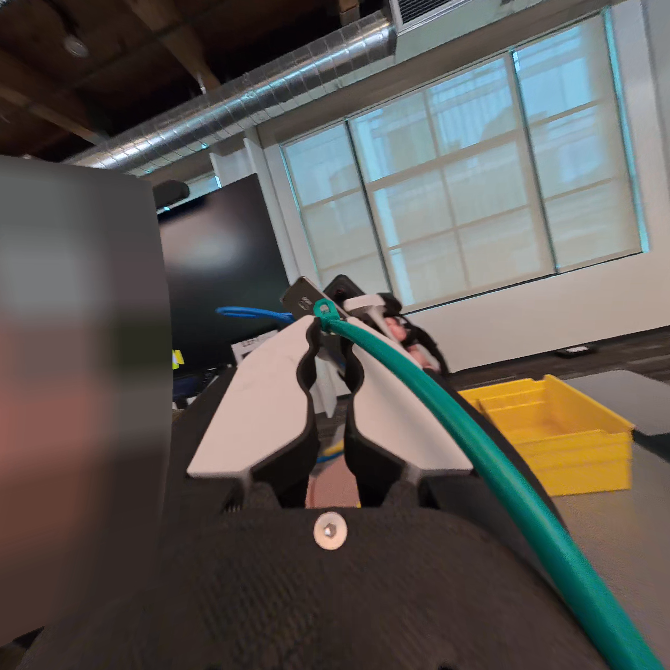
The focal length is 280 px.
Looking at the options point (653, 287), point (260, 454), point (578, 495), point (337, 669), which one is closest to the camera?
point (337, 669)

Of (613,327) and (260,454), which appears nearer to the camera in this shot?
(260,454)

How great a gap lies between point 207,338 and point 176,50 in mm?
2166

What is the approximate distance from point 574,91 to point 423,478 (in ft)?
12.686

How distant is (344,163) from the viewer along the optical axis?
9.451 ft

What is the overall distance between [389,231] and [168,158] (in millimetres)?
2140

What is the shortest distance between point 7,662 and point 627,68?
4.292 meters

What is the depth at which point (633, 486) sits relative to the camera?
0.396 metres

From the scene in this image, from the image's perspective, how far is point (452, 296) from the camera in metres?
2.905

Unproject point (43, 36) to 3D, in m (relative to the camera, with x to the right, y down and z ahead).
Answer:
(-2.033, -2.080, 1.958)

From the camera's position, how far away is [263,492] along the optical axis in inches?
2.34

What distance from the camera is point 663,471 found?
40.4cm

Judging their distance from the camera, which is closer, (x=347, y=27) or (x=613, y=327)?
(x=347, y=27)

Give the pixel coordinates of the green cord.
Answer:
(417,377)

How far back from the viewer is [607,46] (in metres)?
2.388

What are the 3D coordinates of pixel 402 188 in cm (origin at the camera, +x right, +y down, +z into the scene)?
(67.8, -147.4, 283.6)

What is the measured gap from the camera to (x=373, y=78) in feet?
8.273

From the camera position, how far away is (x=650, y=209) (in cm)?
245.7
